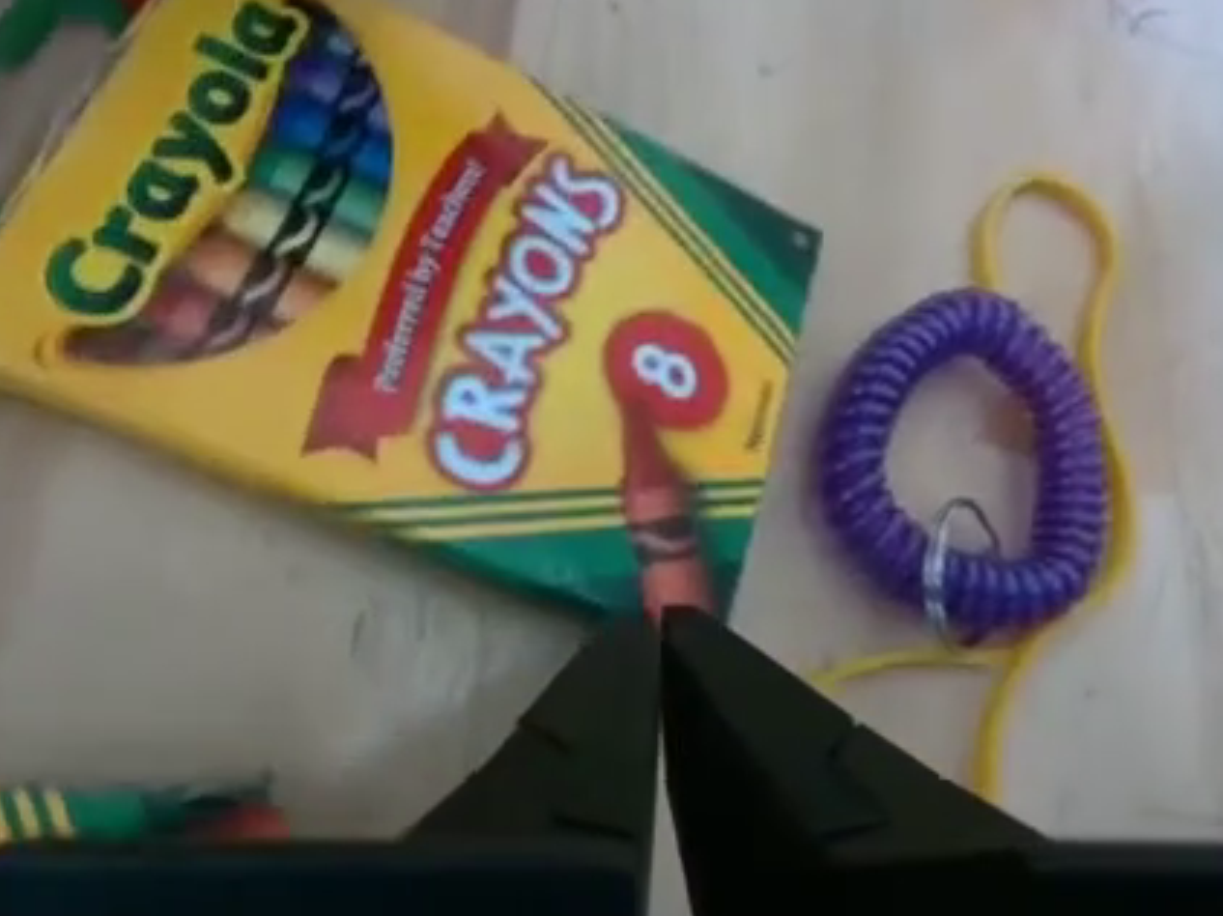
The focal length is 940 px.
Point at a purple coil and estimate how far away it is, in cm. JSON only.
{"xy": [1004, 592], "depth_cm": 13.6}
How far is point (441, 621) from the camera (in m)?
0.115
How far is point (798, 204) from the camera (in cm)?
15.5
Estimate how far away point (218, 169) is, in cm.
11.1
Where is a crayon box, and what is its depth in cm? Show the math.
Location: (346, 265)
Edges: (61, 136), (778, 411)
Size in pixels = √((778 - 61)² + (411 - 136)²) = 768 px
Real size ≈ 9.4 cm
Distance from the camera = focal length × real size / size in pixels = 940 × 9.4 / 768 = 11.5 cm
